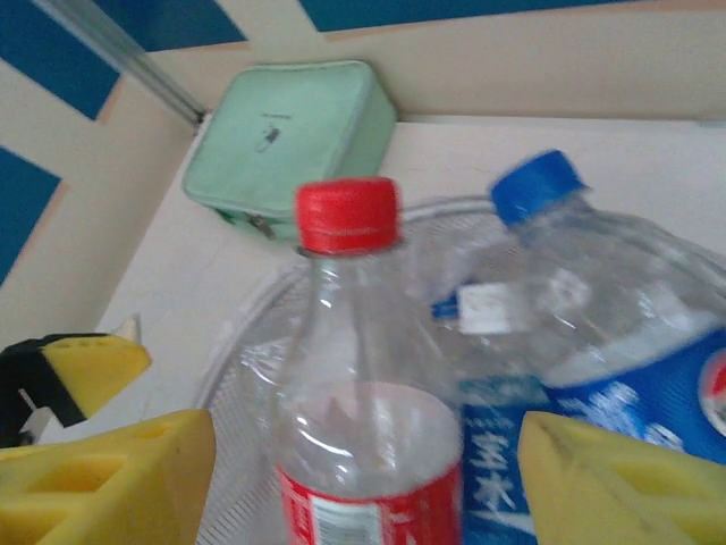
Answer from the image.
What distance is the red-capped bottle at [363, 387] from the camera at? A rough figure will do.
131 mm

